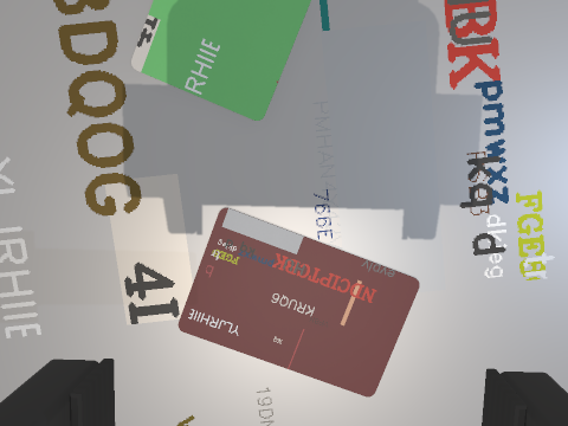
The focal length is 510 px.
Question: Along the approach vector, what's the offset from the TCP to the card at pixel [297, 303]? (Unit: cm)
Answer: I'd say 10.2 cm.

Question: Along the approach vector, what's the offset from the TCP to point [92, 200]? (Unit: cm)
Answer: I'd say 10.1 cm.

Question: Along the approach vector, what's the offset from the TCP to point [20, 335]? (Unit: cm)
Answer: I'd say 10.0 cm.

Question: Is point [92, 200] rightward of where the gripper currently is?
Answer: No.

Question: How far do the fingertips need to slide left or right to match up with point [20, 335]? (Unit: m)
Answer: Just about 0.114 m to the left.

